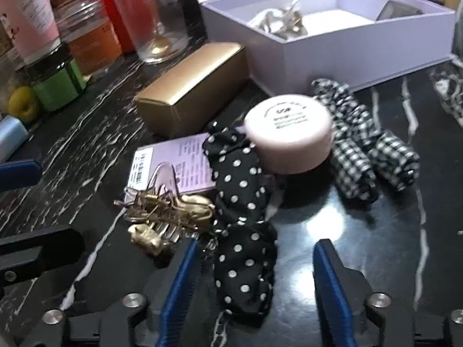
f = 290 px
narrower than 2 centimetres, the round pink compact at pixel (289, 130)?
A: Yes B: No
B: No
